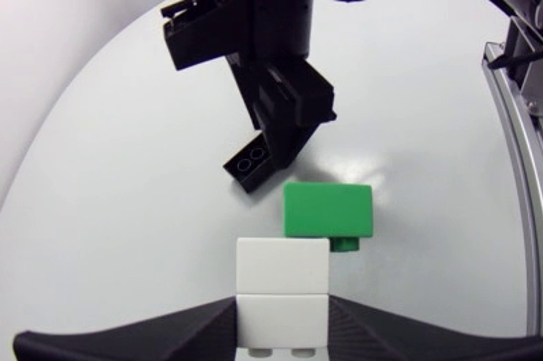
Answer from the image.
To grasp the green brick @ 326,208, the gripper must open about 0.8 inches.
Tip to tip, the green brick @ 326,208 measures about 1.3 inches.
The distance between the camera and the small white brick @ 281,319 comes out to 4.0 inches.
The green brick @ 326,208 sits 4.3 inches from the camera.
